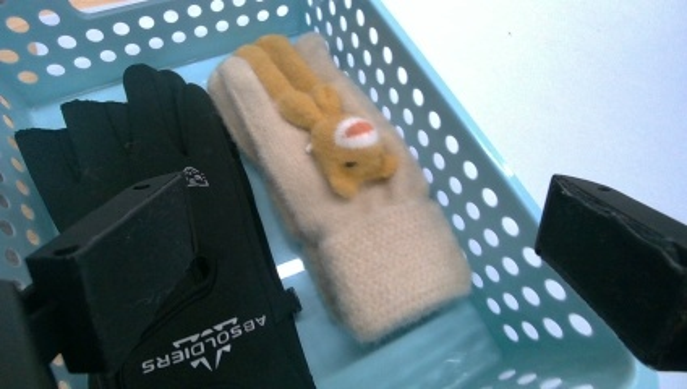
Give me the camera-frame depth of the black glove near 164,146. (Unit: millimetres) 182
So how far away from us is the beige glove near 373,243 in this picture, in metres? 0.166
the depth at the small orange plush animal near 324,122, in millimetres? 182
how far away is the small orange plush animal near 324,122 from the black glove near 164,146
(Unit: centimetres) 8.4
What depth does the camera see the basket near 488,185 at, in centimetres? 15.6
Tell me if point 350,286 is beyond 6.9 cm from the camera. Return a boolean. True
